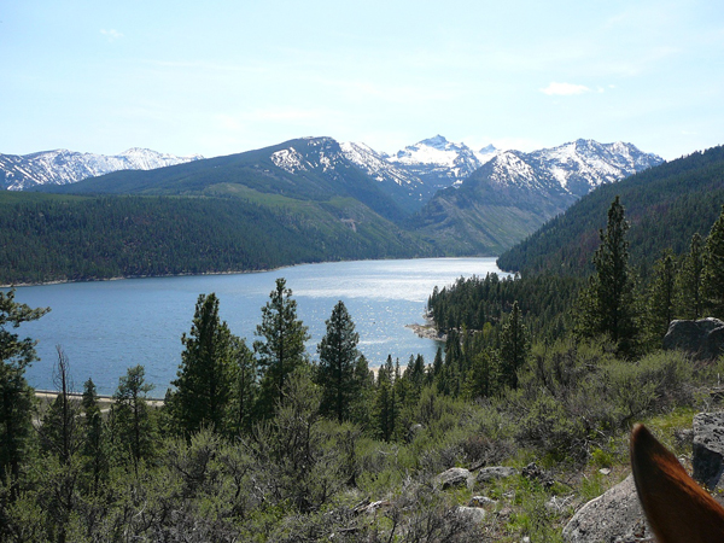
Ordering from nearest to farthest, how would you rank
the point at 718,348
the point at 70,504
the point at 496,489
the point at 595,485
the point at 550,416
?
the point at 595,485 → the point at 496,489 → the point at 550,416 → the point at 70,504 → the point at 718,348

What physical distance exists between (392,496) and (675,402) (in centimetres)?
1071

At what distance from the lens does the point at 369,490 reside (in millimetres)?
12891

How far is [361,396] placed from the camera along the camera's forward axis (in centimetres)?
4106

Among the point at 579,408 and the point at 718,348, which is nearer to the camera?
the point at 579,408

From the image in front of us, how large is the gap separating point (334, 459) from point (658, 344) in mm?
38767

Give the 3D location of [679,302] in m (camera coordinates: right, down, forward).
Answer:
(36.46, 3.53, 49.72)

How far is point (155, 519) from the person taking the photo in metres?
13.2

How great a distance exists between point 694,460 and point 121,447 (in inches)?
1855

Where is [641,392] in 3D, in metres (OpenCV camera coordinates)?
(9.58, 4.16, 14.87)

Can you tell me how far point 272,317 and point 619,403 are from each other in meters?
28.3

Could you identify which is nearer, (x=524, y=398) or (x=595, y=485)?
(x=595, y=485)

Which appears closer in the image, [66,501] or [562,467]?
[562,467]

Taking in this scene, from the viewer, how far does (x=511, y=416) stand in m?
18.7

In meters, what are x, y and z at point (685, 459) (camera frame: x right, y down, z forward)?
(7.85, 4.54, 10.50)

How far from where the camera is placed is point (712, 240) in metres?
37.4

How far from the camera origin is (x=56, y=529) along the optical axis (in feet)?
54.5

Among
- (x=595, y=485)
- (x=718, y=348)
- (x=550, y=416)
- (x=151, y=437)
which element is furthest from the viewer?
(x=151, y=437)

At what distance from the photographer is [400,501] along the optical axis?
1021 cm

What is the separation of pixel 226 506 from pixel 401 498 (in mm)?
5809

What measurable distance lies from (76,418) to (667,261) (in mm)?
59623

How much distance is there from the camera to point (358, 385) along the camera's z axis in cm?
4038

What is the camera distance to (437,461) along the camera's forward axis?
17453 millimetres
